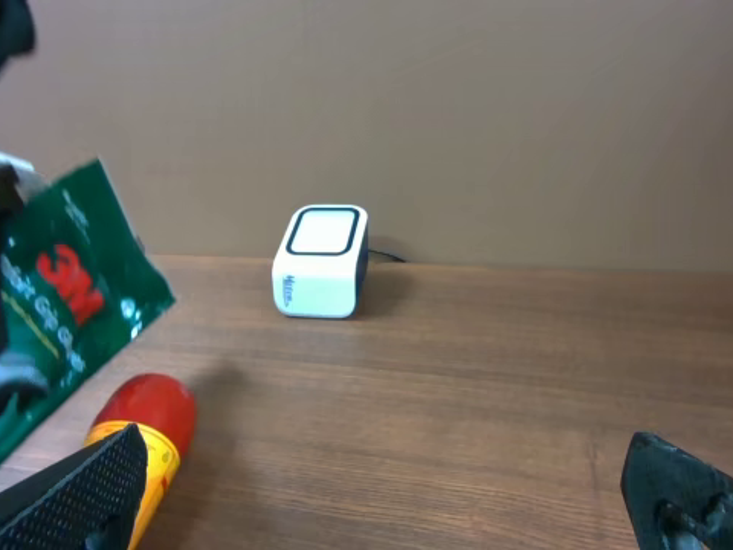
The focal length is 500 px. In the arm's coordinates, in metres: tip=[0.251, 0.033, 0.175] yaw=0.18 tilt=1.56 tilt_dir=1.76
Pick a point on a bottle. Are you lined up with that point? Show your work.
Bottle: at (153, 402)
Going straight down, the gripper lands: below the image
Error right in the image ≈ -0.157 m
Error up in the image ≈ 0.181 m
Image right, in the arm's axes = (cos(yaw), sin(yaw)) = (cos(0.18), sin(0.18)) = (0.984, 0.179)
Image up, in the arm's axes = (-sin(yaw), cos(yaw)) = (-0.179, 0.984)
Move = error right × image right + error up × image up = -0.157 × (0.984, 0.179) + 0.181 × (-0.179, 0.984) = (-0.187, 0.150) m
Target = tip + move = (0.251, 0.033) + (-0.187, 0.150) = (0.064, 0.183) m
Distance to move = √((-0.187)² + 0.150²) = 0.240 m
Lined up (within 0.02 m)? 0.240 ≥ 0.02, so no
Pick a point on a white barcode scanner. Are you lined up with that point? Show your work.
White barcode scanner: at (322, 252)
Going straight down, the gripper lands: below the image
Error right in the image ≈ -0.075 m
Error up in the image ≈ 0.410 m
Image right, in the arm's axes = (cos(yaw), sin(yaw)) = (cos(0.18), sin(0.18)) = (0.984, 0.179)
Image up, in the arm's axes = (-sin(yaw), cos(yaw)) = (-0.179, 0.984)
Move = error right × image right + error up × image up = -0.075 × (0.984, 0.179) + 0.410 × (-0.179, 0.984) = (-0.147, 0.390) m
Target = tip + move = (0.251, 0.033) + (-0.147, 0.390) = (0.104, 0.423) m
Distance to move = √((-0.147)² + 0.390²) = 0.417 m
Lined up (within 0.02 m)? 0.417 ≥ 0.02, so no
